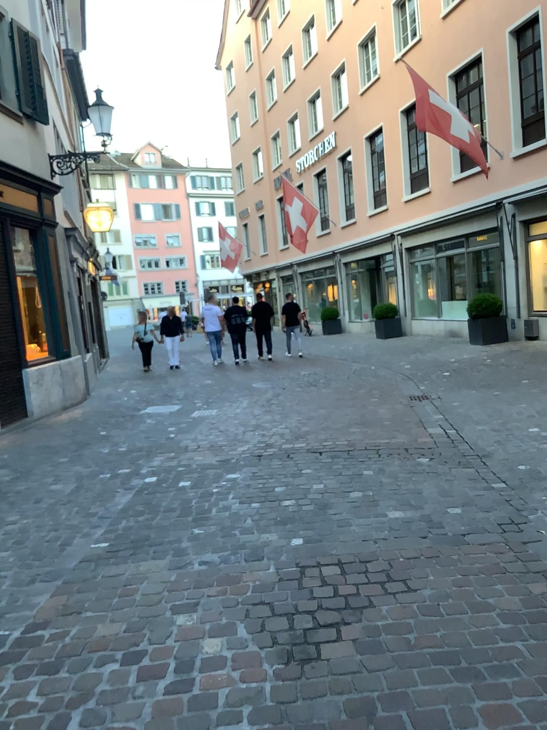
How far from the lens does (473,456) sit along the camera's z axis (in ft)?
15.6

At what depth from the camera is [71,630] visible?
8.59ft

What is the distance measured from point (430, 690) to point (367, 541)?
4.16ft

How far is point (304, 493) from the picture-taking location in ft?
13.8

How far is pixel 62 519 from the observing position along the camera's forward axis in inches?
162

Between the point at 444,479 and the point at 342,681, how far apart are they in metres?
2.42

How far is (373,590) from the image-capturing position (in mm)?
2699

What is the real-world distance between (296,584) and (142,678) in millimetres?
848

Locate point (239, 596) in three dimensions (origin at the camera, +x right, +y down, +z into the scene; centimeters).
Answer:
(-15, 107, 275)

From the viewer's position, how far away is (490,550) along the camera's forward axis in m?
3.04

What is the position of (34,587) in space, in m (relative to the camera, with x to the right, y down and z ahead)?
(-1.21, 1.17, 3.11)

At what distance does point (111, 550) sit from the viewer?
3.48 m

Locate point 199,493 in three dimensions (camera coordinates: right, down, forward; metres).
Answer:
(-0.52, 0.98, 4.40)

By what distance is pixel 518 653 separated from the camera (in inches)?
85.3

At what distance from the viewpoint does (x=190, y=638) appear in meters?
2.43
